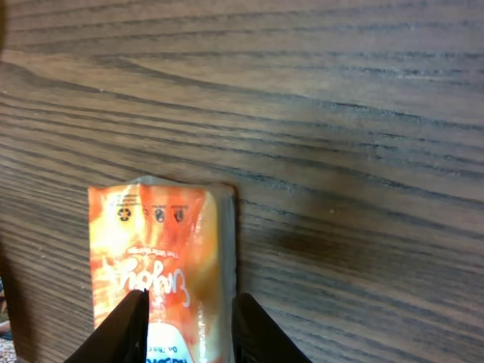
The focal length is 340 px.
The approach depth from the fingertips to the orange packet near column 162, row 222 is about 2.4 cm.
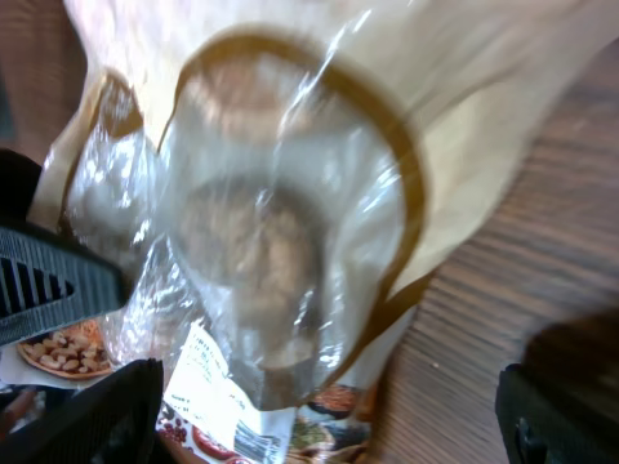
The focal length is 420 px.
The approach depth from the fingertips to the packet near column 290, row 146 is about 4.1 cm.
